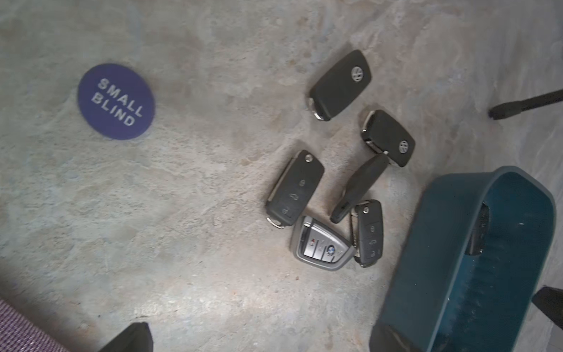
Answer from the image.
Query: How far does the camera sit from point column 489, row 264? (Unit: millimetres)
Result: It's 337 millimetres away.
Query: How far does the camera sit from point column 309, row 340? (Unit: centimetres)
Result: About 24.7 centimetres from the camera.
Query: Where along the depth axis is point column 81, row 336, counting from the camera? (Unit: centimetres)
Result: 15.8 centimetres or so.
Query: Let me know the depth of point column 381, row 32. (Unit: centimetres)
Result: Depth: 25.6 centimetres.
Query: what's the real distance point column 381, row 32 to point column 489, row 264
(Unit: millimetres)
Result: About 316 millimetres.
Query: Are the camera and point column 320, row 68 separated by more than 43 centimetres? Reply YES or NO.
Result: NO
